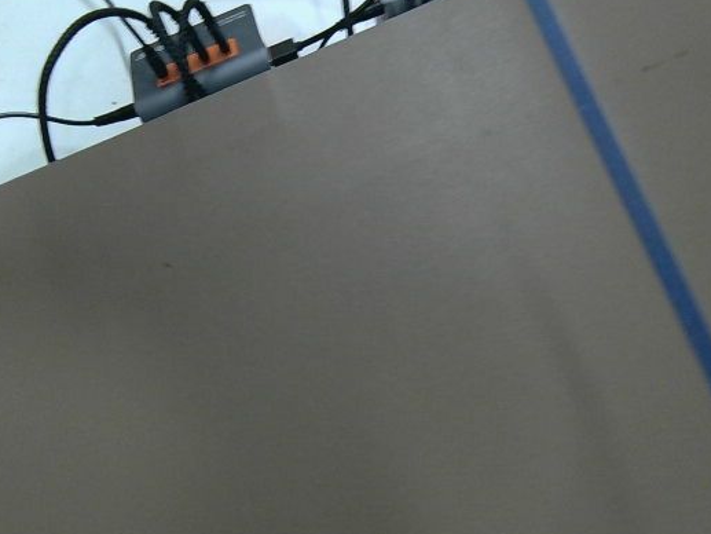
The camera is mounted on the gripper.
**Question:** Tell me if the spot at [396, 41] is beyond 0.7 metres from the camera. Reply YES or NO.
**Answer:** NO

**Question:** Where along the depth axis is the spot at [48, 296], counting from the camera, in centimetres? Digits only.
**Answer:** 32.1

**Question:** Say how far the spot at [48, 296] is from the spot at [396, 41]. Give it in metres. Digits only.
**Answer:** 0.220

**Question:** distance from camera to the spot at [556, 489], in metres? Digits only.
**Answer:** 0.275

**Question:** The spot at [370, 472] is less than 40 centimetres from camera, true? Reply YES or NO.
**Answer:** YES

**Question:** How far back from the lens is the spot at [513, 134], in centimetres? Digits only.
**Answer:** 30.7

